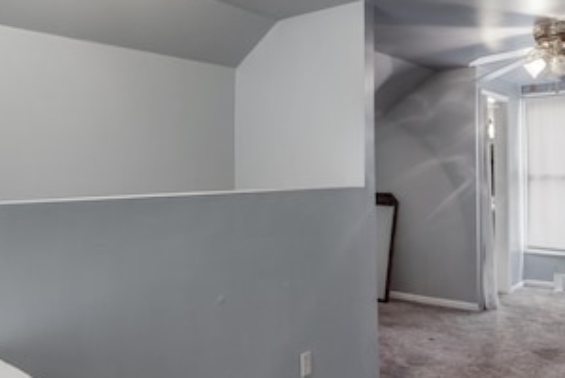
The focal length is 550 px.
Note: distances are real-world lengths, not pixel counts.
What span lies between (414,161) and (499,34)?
184 centimetres

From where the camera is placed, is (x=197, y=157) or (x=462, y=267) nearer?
(x=197, y=157)

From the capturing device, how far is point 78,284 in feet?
5.93

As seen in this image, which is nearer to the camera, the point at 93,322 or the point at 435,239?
the point at 93,322

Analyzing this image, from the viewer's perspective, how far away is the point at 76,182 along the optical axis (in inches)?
117

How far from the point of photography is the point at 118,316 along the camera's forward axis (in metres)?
1.94

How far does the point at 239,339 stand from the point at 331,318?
718 millimetres

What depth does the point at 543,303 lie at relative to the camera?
5625mm

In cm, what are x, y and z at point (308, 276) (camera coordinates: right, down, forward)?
(13, 45, 285)

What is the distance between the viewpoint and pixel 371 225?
10.8 feet

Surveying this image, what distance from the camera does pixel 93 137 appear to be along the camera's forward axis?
3039 mm

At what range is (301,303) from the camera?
9.20 feet

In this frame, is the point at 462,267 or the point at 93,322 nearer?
the point at 93,322

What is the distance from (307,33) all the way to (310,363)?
194 centimetres

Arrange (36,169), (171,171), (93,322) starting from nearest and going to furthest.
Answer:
(93,322) < (36,169) < (171,171)

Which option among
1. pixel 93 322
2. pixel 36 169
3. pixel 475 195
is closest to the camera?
pixel 93 322

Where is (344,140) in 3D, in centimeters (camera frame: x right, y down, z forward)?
(35, -29, 323)

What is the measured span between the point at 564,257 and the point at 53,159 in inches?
216

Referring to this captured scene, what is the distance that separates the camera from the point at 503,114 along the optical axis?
6137 mm

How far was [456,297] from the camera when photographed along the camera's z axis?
5.46 metres

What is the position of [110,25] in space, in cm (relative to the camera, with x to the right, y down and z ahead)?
(-95, -90, 293)

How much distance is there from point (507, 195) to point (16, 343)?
544 centimetres

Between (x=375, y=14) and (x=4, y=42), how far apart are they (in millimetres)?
2152
